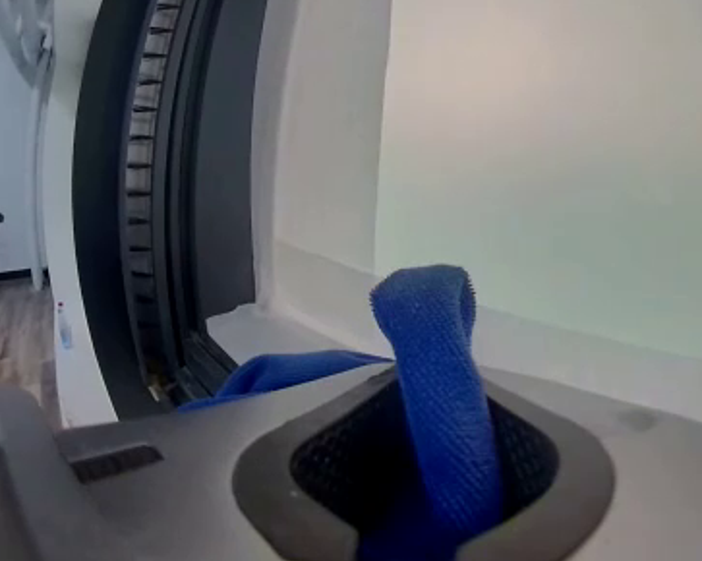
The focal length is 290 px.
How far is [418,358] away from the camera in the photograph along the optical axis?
0.258 feet

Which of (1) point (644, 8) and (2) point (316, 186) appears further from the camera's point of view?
(2) point (316, 186)

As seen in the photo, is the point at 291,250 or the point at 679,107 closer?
the point at 679,107

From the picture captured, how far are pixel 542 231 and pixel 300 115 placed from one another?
0.14m

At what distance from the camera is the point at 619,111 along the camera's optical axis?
58 mm

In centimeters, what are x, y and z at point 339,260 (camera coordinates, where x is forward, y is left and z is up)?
(15.6, 0.6, 1.1)

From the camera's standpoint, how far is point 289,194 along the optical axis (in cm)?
17.2

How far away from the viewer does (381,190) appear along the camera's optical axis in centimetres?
12.9

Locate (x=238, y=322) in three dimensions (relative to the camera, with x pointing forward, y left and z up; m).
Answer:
(0.184, 0.069, -0.026)

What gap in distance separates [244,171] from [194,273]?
0.07 metres

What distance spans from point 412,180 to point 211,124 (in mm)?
116

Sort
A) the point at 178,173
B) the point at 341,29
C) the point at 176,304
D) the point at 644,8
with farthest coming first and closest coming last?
the point at 176,304 > the point at 178,173 > the point at 341,29 > the point at 644,8

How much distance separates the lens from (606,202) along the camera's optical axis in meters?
0.07

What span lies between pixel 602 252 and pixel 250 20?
216 mm

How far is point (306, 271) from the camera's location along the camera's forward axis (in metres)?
0.17

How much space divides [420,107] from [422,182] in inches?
1.31

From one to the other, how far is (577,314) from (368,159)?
11.3 centimetres

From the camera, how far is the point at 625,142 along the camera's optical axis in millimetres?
60

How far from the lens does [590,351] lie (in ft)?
0.28

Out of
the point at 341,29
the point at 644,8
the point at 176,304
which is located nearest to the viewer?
the point at 644,8

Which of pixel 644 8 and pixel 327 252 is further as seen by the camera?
pixel 327 252

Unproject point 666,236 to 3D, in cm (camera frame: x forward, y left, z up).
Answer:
(5.9, -10.1, 1.0)

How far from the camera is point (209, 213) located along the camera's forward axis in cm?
16.2
